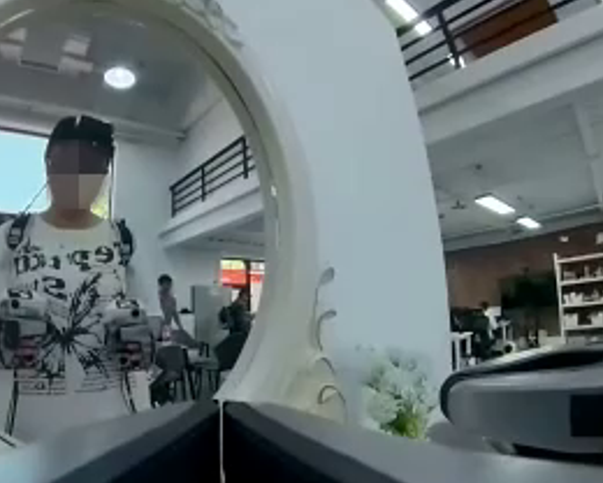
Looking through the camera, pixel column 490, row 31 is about 268.6 cm away.
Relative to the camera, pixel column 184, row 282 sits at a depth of 41.8 cm.
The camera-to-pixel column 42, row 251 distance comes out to 30.0 cm.
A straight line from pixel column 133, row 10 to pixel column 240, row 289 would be 41.4 cm long.
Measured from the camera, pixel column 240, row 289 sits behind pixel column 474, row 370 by 29.2 cm.
